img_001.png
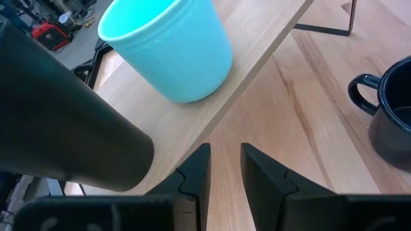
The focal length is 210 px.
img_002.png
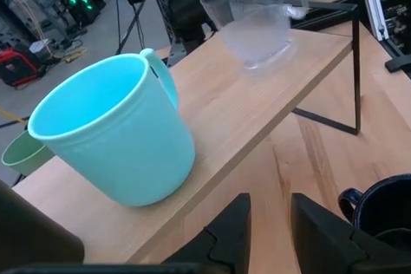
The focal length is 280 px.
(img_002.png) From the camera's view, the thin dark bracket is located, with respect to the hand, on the right.
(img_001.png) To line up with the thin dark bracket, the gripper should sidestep right.
